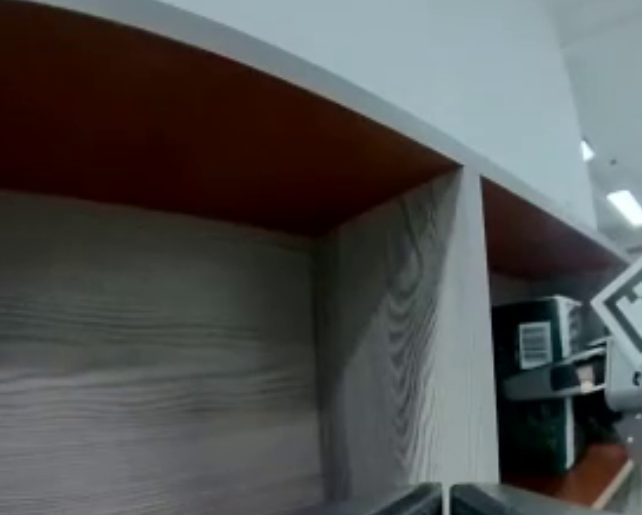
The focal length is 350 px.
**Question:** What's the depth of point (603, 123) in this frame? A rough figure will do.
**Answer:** approximately 223cm

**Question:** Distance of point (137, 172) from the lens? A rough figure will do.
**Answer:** approximately 16cm

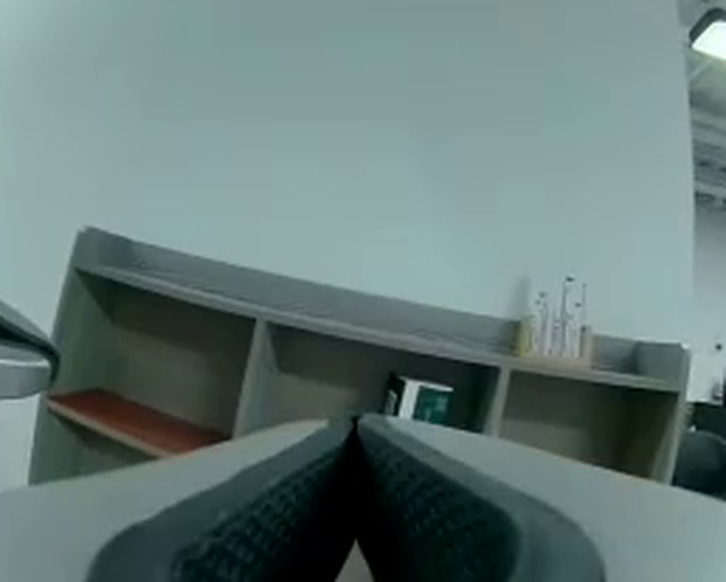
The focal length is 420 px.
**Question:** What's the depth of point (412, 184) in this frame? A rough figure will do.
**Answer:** approximately 67cm

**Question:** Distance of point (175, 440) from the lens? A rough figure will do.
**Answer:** approximately 58cm

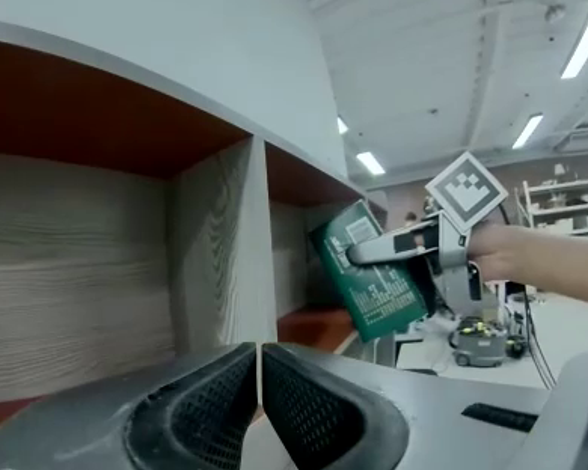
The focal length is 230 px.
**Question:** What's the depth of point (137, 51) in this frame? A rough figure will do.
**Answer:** approximately 19cm

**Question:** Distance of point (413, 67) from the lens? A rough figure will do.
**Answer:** approximately 202cm

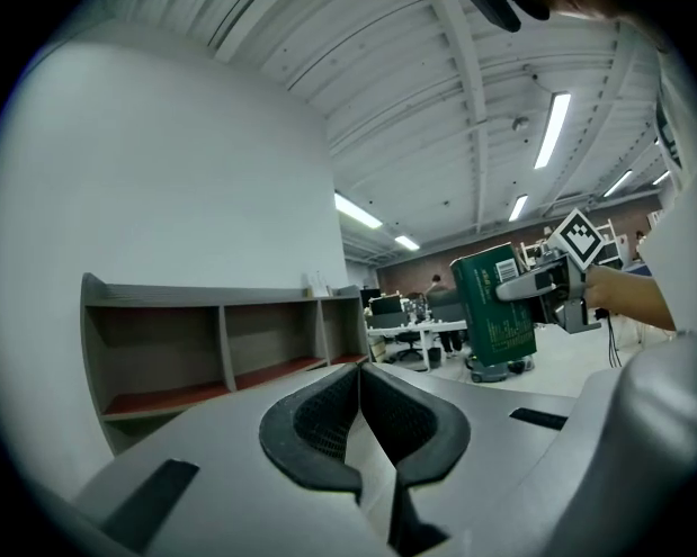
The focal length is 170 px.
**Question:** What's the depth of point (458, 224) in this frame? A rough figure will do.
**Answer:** approximately 384cm

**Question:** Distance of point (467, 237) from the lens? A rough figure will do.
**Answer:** approximately 403cm

